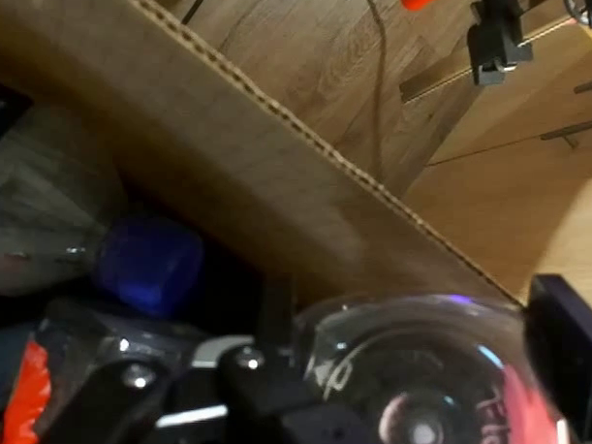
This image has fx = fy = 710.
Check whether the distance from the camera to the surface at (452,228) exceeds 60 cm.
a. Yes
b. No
a
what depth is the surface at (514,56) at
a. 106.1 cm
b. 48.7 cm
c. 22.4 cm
b
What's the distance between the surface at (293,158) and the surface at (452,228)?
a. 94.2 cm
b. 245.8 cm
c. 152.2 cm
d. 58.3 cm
a
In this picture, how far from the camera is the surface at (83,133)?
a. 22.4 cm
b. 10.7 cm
a
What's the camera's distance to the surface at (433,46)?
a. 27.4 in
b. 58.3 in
b
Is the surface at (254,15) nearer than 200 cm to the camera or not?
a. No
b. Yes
b
